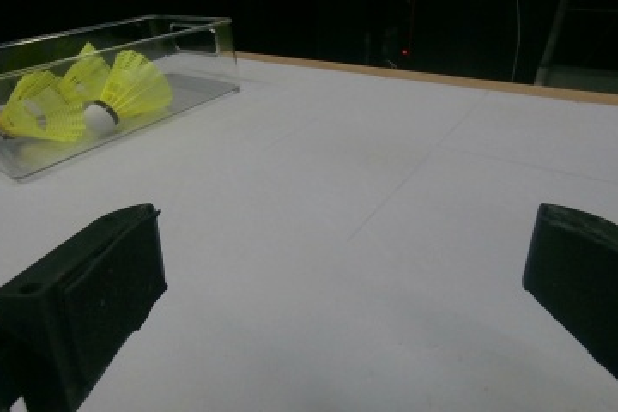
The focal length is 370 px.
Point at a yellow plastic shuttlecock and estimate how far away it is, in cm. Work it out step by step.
Location: (40, 115)
Edges: (38, 137), (44, 71)
Apparent size = sqrt((44 - 38)^2 + (137 - 71)^2) = 66 px
Actual size ≈ 5.1 cm
Depth = focal length * actual size / apparent size = 370 * 5.1 / 66 = 28.6 cm
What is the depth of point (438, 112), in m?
0.354
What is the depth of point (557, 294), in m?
0.082
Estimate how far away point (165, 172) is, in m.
0.288
